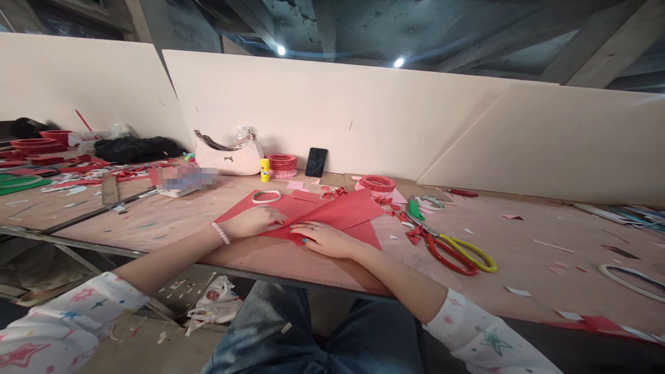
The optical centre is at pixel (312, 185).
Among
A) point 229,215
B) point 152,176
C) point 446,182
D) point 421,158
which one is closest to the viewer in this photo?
point 229,215

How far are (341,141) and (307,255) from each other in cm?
56.6

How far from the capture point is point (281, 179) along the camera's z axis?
655 millimetres

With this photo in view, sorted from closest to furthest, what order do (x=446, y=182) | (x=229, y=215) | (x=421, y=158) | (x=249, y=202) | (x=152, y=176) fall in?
1. (x=229, y=215)
2. (x=249, y=202)
3. (x=152, y=176)
4. (x=421, y=158)
5. (x=446, y=182)

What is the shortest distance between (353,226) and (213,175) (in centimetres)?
50.8

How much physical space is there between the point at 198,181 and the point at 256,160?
0.209 meters

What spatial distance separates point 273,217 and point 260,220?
25mm

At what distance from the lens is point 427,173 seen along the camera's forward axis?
731 mm

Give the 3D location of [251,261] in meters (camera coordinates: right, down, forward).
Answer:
(-0.109, 0.181, 0.293)

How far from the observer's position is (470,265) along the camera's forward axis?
0.336m

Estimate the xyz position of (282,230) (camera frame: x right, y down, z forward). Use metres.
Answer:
(-0.069, 0.138, 0.379)

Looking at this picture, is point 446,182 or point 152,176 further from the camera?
point 446,182

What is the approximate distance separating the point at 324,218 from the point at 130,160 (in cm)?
82.3

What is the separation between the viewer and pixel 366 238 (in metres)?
0.383

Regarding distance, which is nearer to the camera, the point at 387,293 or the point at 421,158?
the point at 387,293

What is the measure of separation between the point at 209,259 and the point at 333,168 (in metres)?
0.599

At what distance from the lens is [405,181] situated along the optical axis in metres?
0.747

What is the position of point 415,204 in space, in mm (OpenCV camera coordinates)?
(348, 86, 551)

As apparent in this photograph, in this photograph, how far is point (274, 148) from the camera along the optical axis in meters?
0.712

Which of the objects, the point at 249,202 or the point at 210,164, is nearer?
the point at 249,202

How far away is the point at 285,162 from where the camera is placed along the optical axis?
2.039 ft

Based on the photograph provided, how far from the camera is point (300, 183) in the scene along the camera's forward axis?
624 millimetres

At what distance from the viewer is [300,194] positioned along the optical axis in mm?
550
